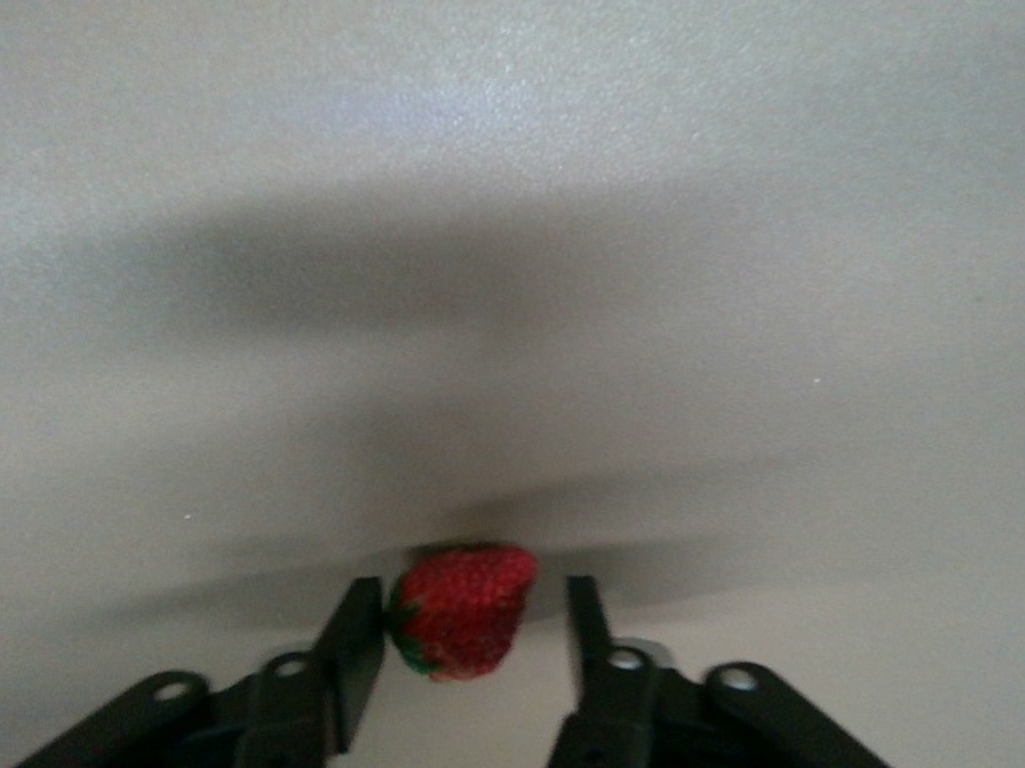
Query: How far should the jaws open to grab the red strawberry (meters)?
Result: 0.032 metres
